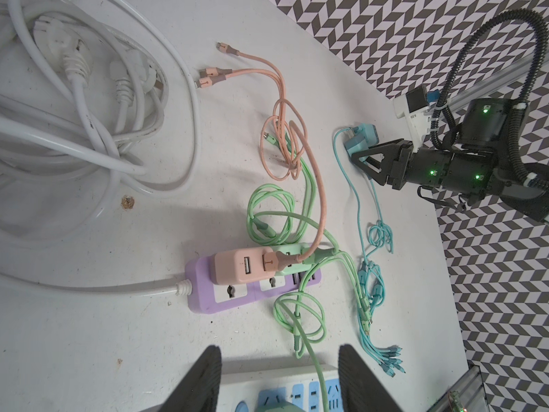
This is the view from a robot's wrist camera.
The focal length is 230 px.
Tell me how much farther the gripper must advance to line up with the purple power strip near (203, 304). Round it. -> 4 in
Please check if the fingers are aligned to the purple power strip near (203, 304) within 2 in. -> Nope
